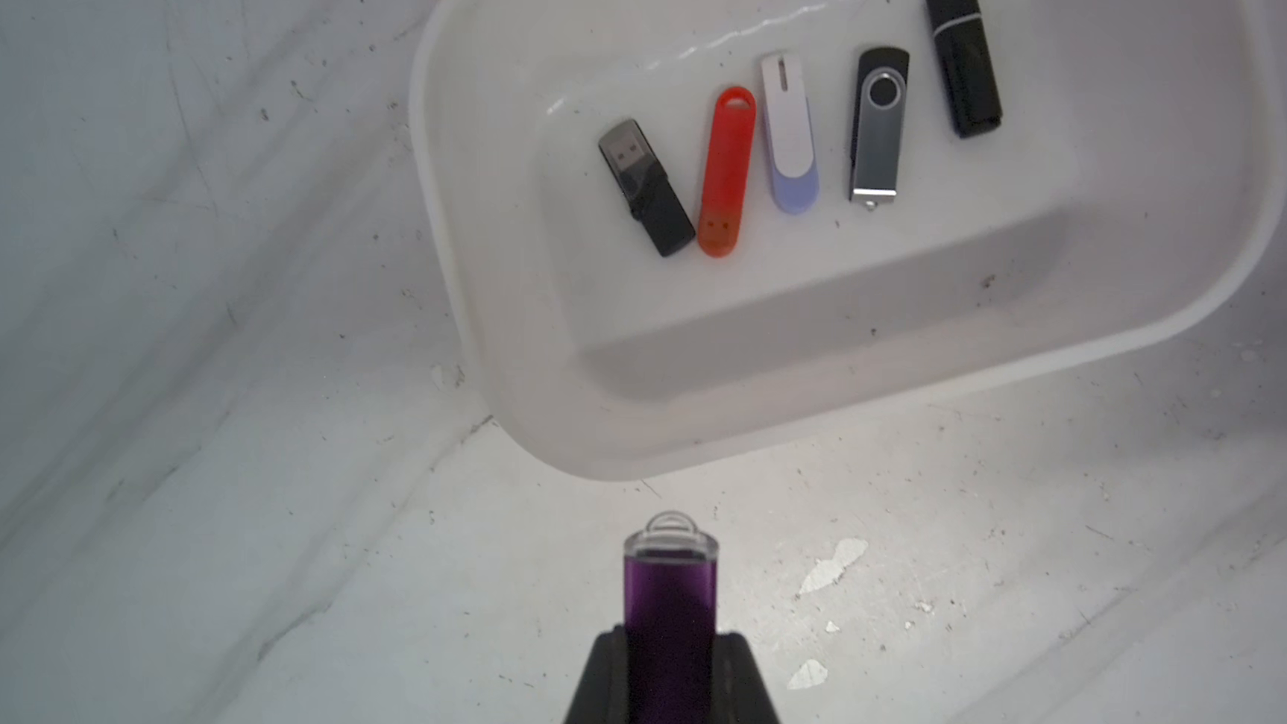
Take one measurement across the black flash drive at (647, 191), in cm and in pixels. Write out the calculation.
Actual span ~ 5.6 cm
Edges: (614, 126), (678, 250)
Span in pixels = sqrt((678 - 614)**2 + (250 - 126)**2) = 140 px
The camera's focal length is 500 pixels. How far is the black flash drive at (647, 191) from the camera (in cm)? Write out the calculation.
Distance = focal length * actual span / span in pixels = 500 * 5.6 / 140 = 20.0 cm
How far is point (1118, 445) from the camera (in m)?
0.206
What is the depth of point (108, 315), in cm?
25.1
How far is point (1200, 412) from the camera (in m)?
0.203
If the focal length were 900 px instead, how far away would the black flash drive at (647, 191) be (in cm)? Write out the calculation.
Distance = focal length * actual span / span in pixels = 900 * 5.6 / 140 = 36.0 cm
